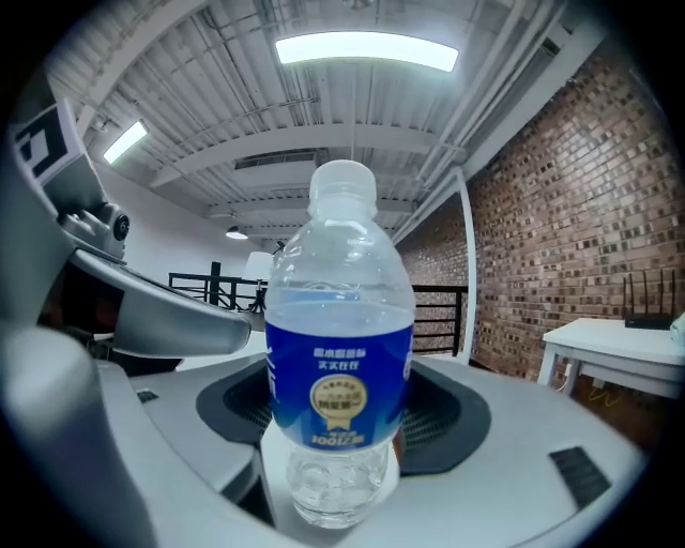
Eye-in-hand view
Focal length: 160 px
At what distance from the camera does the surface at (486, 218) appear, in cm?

134.4 cm

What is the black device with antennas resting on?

A white table

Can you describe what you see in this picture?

A clear plastic bottle with a blue label stands in front of me in a room with a brick wall, a white ceiling with bright lights, and a white table off to the right.

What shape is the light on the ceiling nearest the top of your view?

It is a long rectangle that looks slightly curved through the lens.

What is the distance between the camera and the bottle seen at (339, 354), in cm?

6.0 cm

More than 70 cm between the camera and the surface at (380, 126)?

yes

